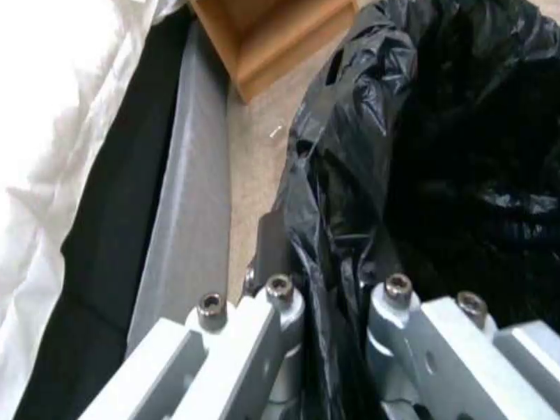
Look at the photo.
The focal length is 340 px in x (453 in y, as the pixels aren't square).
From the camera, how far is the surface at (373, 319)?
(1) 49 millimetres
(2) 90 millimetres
(2)

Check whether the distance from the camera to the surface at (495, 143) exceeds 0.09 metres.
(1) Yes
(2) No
(1)

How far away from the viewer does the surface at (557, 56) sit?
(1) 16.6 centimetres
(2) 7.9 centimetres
(1)

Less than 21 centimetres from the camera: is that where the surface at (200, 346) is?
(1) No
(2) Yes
(2)

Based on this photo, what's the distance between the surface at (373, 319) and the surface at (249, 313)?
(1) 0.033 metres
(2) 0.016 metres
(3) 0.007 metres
(1)

